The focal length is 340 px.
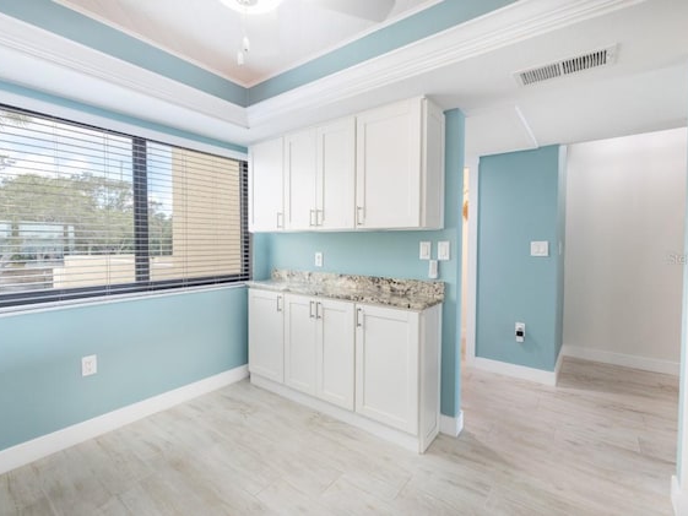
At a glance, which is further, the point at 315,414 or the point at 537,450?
the point at 315,414

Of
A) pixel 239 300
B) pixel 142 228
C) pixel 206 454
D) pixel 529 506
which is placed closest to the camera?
pixel 529 506

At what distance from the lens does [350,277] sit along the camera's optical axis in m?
2.96

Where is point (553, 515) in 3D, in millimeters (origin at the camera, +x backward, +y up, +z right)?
(-1701, -1280, 1041)

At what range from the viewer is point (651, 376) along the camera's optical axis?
3.45m

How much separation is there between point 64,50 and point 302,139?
152 centimetres

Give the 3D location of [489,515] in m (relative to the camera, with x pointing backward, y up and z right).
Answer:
(-1.70, -1.28, 0.73)

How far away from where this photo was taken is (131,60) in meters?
2.05

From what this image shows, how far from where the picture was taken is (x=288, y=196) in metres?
2.88

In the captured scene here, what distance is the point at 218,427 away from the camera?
8.10 ft

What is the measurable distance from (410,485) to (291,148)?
2529 millimetres

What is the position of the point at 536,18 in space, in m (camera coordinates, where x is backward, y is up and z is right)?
(-1.49, 1.04, 0.84)

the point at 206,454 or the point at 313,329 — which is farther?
the point at 313,329

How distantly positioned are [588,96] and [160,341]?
3567 mm

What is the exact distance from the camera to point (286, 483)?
1914 mm

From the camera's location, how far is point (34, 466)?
2.02 m

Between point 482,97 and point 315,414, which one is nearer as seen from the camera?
point 482,97

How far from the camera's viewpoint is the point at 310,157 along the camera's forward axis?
2705 millimetres

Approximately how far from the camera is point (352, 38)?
211cm

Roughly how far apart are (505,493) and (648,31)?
2.34m

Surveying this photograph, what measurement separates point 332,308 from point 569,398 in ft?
7.40

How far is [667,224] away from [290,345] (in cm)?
397

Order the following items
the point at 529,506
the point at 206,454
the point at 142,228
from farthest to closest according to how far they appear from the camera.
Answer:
the point at 142,228 > the point at 206,454 > the point at 529,506
